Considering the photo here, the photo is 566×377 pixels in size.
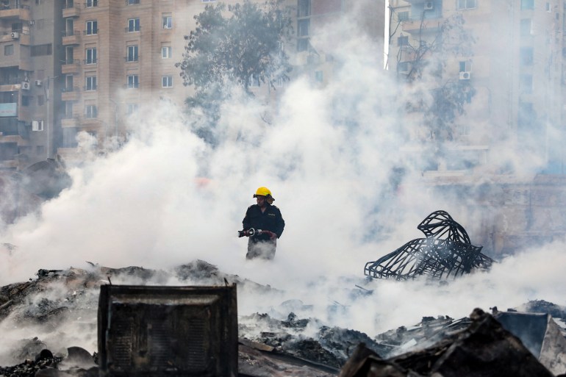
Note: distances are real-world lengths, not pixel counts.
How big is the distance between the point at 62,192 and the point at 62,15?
40.1 meters

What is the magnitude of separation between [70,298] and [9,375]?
2.98 m

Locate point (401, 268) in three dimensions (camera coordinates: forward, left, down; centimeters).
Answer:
(1280, -188, 127)

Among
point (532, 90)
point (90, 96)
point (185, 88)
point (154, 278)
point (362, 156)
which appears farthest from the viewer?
point (90, 96)

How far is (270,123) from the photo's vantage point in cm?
2681

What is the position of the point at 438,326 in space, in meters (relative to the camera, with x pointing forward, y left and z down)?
(7.89, -1.52, 1.35)

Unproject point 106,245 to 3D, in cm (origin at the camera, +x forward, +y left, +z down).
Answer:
(1484, 324, 105)

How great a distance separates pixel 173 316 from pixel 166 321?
0.19 feet

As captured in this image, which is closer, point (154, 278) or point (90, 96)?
point (154, 278)

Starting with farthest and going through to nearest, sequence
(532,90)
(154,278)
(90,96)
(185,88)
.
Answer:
(90,96) > (185,88) > (532,90) > (154,278)

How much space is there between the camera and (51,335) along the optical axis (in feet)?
27.2

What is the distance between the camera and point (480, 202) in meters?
23.2

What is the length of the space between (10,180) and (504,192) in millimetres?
13729

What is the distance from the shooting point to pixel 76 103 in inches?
2037

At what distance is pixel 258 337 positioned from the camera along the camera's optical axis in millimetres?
7785

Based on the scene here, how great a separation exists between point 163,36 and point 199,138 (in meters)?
19.0

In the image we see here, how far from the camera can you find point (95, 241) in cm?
1517

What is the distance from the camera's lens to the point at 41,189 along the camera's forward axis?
2505 centimetres

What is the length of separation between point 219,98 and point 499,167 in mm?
11761

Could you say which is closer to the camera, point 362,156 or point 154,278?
point 154,278

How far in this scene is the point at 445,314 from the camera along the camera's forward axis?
948 cm

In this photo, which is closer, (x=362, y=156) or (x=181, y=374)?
(x=181, y=374)

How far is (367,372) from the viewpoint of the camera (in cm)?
457
